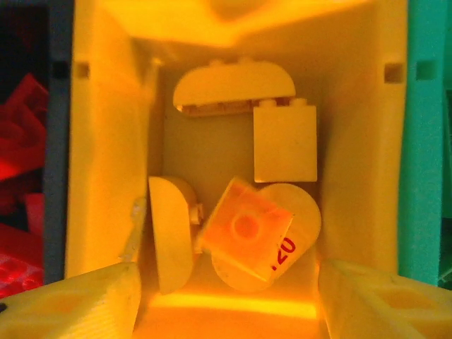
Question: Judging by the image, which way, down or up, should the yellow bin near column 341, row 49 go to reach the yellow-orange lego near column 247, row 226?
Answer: down

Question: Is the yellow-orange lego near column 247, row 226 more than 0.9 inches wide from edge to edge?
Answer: yep

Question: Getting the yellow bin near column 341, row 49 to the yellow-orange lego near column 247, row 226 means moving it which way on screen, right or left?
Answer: left

